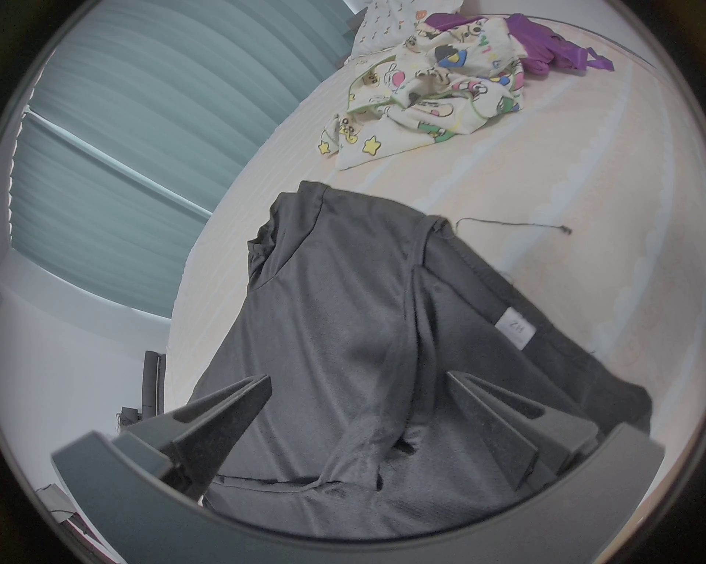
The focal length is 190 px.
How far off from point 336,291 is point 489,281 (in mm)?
113

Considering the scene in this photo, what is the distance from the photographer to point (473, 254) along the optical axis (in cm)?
10.7

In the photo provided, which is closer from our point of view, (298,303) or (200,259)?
(298,303)

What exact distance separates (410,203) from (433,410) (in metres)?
0.15

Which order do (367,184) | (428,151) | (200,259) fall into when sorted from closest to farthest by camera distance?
(428,151)
(367,184)
(200,259)

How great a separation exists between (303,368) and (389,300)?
0.09 meters

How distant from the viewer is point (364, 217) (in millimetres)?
165

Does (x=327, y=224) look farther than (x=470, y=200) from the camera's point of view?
Yes

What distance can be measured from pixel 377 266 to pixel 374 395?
0.09m

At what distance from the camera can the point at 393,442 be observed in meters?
0.09

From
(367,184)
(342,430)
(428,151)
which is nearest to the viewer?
(342,430)

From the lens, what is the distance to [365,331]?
133mm

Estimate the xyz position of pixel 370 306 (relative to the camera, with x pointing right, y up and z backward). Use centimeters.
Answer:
(1.3, -1.7, -13.8)

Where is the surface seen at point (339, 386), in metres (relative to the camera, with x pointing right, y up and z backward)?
(-0.010, -0.076, -0.129)

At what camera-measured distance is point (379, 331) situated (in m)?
0.13

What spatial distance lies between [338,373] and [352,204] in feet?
0.49

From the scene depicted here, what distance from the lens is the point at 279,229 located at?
0.25m

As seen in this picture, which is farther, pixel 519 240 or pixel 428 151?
pixel 428 151

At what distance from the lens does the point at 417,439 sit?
0.09 meters

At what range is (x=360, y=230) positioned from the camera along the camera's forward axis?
16.6 centimetres

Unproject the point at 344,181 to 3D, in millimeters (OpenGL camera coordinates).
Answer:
(-10, 125, -219)

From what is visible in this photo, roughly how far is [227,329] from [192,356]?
0.847 feet

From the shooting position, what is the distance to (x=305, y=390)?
14.5cm
